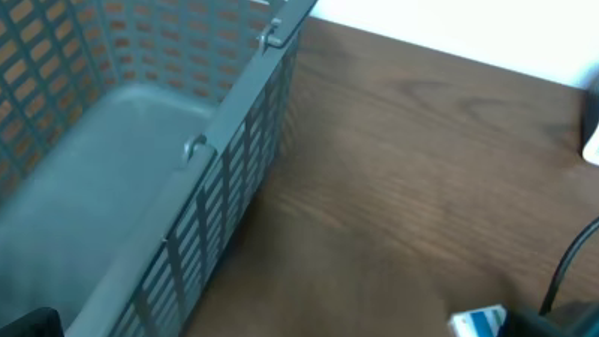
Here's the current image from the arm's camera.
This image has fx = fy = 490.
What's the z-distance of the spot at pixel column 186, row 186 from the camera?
23.2 cm
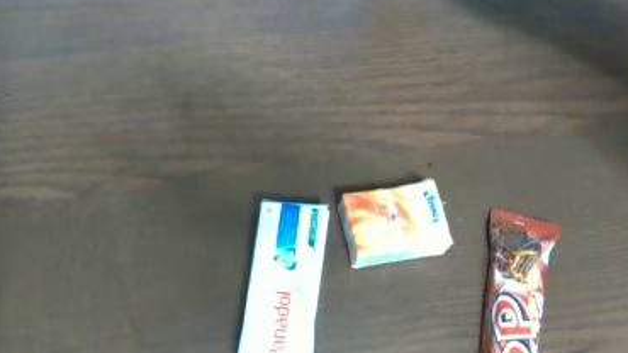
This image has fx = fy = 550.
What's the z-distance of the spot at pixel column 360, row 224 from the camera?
40.4 cm
